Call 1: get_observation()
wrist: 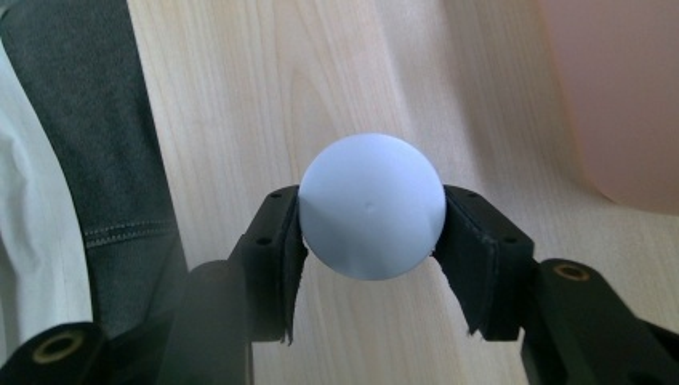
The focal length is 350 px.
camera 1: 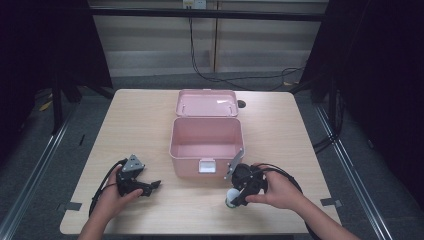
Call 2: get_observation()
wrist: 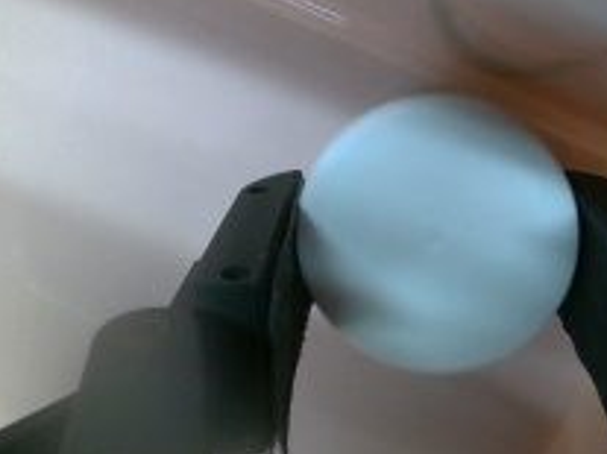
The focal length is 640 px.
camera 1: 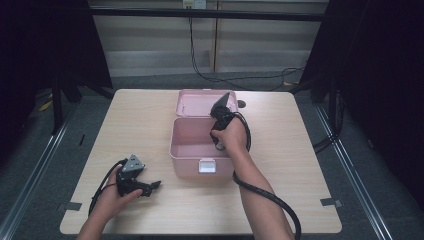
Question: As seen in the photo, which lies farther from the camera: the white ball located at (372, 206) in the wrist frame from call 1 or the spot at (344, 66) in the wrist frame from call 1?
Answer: spot at (344, 66) in the wrist frame from call 1

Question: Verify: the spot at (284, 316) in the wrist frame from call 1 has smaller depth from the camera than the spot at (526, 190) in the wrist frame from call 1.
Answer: Yes.

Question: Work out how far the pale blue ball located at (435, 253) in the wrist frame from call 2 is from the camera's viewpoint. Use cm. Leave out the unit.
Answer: 8.8

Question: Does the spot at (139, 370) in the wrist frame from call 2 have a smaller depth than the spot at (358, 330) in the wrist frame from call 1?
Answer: Yes.

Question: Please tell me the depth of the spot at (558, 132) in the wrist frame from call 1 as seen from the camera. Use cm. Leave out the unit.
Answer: 13.8

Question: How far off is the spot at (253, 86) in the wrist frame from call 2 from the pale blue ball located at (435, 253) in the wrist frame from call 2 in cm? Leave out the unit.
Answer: 7.4

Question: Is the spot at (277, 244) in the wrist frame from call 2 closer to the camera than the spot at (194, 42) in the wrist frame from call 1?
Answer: Yes.

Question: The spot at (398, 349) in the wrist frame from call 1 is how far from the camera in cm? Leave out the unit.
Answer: 14.8

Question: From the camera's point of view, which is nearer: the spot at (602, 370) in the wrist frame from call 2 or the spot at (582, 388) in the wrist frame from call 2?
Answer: spot at (602, 370) in the wrist frame from call 2

